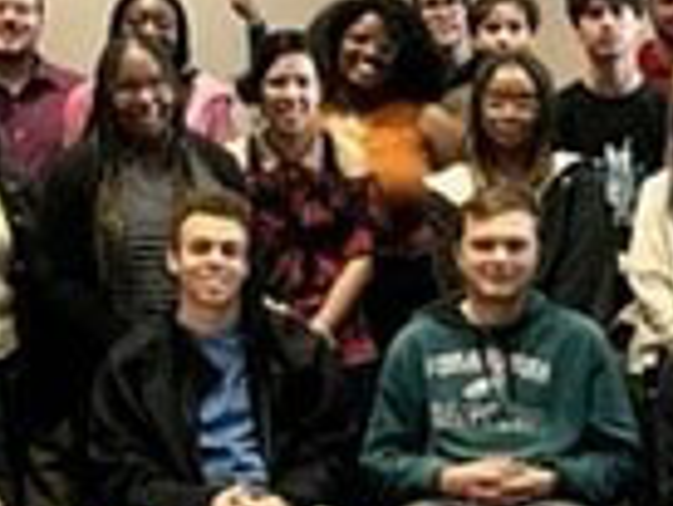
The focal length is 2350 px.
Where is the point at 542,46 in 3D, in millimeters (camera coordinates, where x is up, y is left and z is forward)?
(570, -570, 6582)

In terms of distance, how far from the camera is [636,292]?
4742 millimetres

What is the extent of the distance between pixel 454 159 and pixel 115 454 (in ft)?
3.65

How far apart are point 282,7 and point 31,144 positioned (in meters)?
1.61

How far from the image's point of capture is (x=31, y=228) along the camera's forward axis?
4.71 metres

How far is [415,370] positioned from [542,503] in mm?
347

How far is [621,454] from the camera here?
4.39 meters

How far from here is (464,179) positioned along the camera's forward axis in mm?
4785

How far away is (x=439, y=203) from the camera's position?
4795mm

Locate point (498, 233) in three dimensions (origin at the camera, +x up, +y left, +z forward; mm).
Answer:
(35, -298, 4354)

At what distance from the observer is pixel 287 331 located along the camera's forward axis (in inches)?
176

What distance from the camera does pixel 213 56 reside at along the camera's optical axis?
6502 mm

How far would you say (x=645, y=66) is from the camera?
19.4 ft

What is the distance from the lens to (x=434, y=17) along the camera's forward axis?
6.00m

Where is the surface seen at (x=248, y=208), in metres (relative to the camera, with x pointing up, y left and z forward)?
(0.09, 0.18, 4.64)

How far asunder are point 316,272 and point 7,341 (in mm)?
650
